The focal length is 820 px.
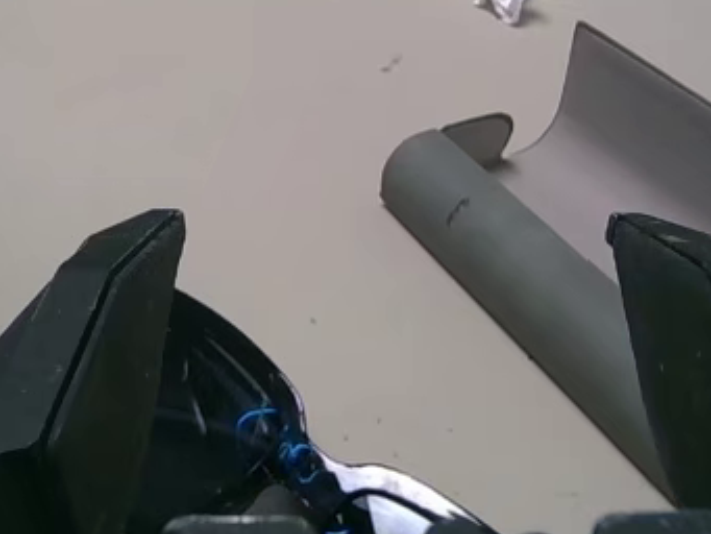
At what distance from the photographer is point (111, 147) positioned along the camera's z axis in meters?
0.283

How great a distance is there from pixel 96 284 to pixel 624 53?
23.1cm

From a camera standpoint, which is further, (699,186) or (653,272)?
(699,186)

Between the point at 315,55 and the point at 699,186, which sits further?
the point at 315,55

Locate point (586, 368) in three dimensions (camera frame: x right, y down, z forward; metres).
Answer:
(0.062, 0.027, 0.228)

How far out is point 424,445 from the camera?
21.7 centimetres

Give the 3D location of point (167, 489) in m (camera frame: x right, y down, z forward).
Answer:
(-0.043, 0.051, 0.193)

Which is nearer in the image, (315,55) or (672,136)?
(672,136)

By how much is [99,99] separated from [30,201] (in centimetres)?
6.1

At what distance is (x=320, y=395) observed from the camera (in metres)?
0.222

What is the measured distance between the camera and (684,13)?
0.414m

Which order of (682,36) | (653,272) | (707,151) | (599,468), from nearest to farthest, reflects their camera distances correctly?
(653,272) → (599,468) → (707,151) → (682,36)

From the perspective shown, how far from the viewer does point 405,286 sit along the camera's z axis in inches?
10.05

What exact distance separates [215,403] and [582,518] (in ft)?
0.306

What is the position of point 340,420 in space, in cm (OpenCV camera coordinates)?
(-0.4, 3.9, 21.8)

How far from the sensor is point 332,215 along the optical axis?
0.896 ft

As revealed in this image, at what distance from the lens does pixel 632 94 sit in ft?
0.926

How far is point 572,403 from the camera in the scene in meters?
0.233

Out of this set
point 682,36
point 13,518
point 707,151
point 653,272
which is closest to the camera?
point 13,518

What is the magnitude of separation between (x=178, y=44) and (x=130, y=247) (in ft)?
0.827

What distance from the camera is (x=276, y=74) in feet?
1.080

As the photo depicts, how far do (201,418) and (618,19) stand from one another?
0.993ft
